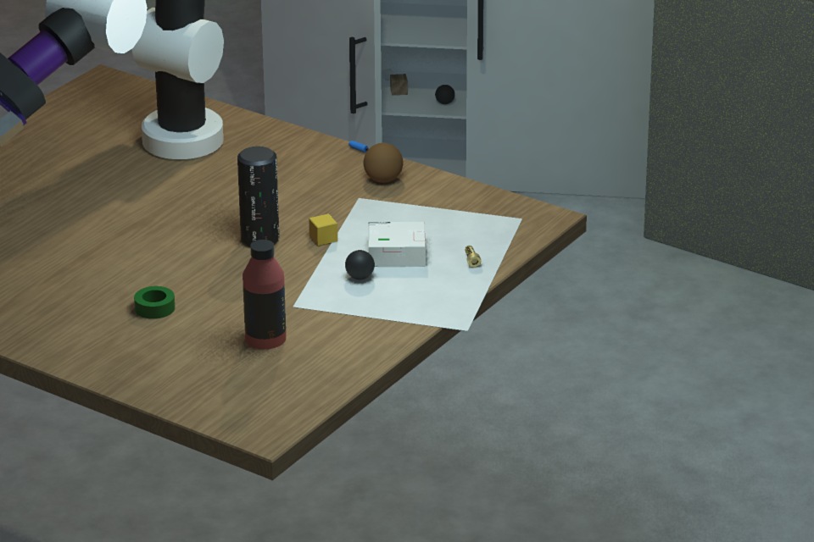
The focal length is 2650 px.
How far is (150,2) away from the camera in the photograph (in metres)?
6.117

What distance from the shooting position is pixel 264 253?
3336mm

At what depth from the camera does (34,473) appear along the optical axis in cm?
446.1

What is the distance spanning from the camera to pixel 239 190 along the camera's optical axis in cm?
359.0

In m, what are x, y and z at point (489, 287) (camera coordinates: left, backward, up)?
(-0.110, -3.526, -0.022)

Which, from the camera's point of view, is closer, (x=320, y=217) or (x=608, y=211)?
(x=320, y=217)

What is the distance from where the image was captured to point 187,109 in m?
3.829

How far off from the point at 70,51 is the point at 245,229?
0.361 m

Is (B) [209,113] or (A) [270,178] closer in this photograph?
(A) [270,178]

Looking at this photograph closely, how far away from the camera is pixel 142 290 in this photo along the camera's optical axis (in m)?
3.488

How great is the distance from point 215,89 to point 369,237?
7.226 ft

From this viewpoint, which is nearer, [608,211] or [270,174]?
[270,174]

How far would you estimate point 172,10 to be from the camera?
376.0 centimetres

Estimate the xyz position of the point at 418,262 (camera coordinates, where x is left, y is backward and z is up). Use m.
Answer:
(-0.015, -3.572, 0.011)

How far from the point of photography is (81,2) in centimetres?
343.4

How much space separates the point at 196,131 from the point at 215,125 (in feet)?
0.108

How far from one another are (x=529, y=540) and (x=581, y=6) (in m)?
1.249
